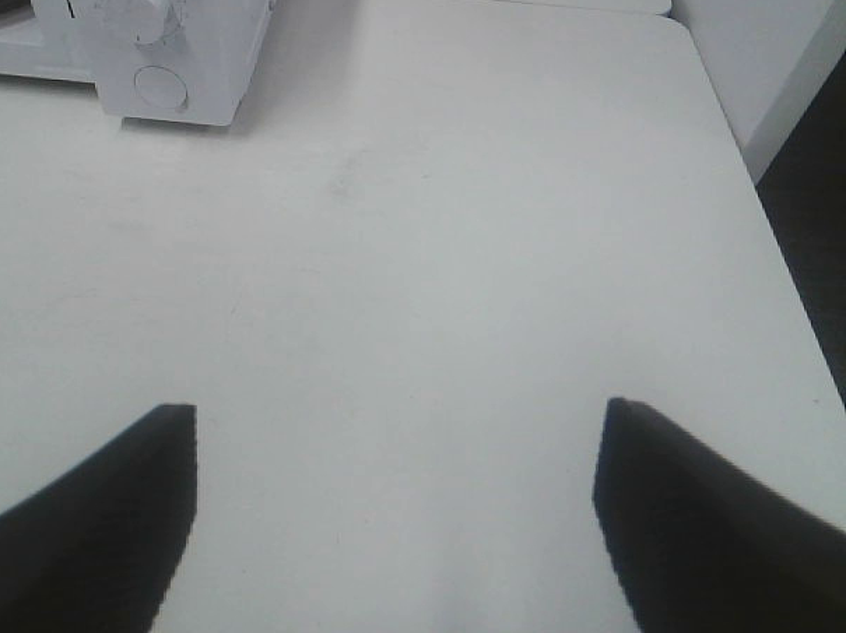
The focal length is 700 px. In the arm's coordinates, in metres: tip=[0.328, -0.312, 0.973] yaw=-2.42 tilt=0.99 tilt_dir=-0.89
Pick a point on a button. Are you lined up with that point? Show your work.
Button: at (162, 88)
Where the gripper would land if lowered vertically: below the image
Offset right in the image ≈ -0.142 m
Offset up in the image ≈ 0.346 m
Image right, in the arm's axes = (cos(yaw), sin(yaw)) = (cos(-2.42), sin(-2.42)) = (-0.751, -0.661)
Image up, in the arm's axes = (-sin(yaw), cos(yaw)) = (0.661, -0.751)
Move = offset right * image right + offset up * image up = -0.142 * (-0.751, -0.661) + 0.346 * (0.661, -0.751) = (0.335, -0.166) m
Target = tip + move = (0.328, -0.312) + (0.335, -0.166) = (0.663, -0.478) m
Length of the move = sqrt(0.335^2 + (-0.166)^2) = 0.374 m
Lined up (within 0.02 m)? 0.374 >= 0.02, so no
